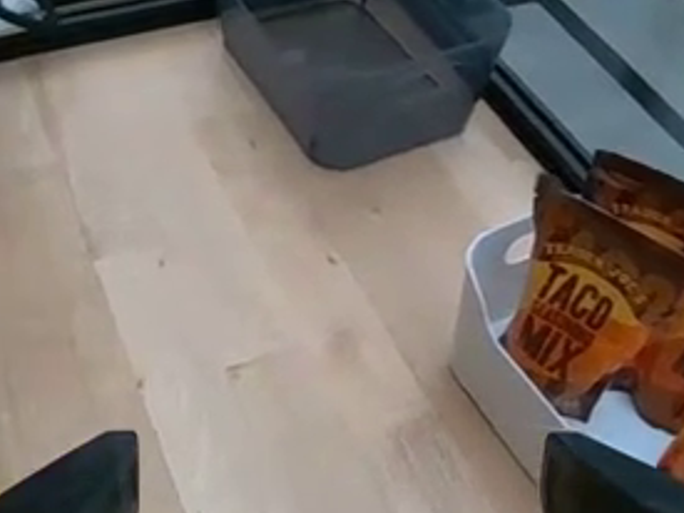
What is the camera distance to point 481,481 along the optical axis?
398 millimetres

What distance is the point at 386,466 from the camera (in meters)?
0.399

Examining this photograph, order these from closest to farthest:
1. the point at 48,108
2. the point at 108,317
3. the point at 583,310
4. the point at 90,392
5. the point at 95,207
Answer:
the point at 583,310 → the point at 90,392 → the point at 108,317 → the point at 95,207 → the point at 48,108

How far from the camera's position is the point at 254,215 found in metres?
0.503

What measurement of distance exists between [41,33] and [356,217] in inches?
10.97

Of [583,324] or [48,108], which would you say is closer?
[583,324]

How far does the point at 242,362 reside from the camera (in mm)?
430

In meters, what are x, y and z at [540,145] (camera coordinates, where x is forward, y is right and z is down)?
(0.557, 0.130, -0.072)

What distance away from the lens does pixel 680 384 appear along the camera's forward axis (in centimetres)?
40.5

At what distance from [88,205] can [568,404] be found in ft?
0.997

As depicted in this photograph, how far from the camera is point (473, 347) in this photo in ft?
1.336

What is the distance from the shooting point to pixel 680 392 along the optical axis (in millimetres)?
407

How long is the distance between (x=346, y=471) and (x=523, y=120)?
11.36 inches

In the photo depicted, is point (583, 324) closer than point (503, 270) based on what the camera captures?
Yes

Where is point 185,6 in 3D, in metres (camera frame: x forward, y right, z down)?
(0.626, -0.122, -0.192)

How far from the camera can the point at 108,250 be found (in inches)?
18.58

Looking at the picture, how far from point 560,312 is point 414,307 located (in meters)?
0.103

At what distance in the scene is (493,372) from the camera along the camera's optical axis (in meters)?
0.397

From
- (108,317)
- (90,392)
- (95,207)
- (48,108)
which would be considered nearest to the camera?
(90,392)

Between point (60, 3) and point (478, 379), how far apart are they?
44.3 cm

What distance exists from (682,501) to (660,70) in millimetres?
2266

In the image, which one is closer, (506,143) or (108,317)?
(108,317)

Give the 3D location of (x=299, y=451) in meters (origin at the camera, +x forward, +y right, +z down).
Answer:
(0.398, -0.022, 0.098)
